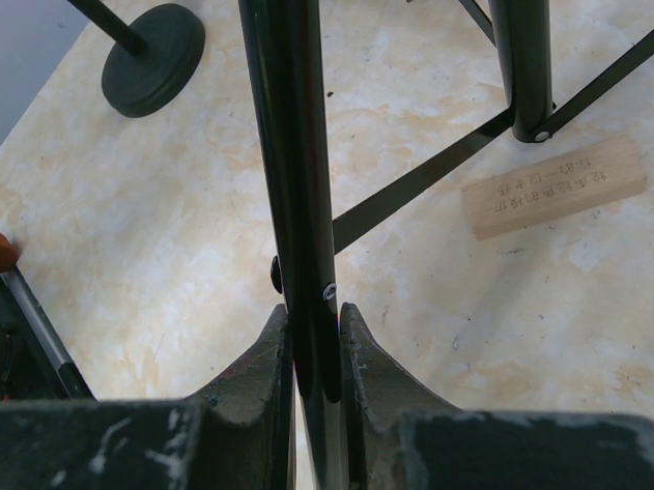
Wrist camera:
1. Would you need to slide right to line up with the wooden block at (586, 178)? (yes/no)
Yes
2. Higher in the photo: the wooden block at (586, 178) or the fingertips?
The wooden block at (586, 178)
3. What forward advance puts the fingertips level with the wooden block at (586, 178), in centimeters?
About 7.1 cm
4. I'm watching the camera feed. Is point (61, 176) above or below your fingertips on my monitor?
Above
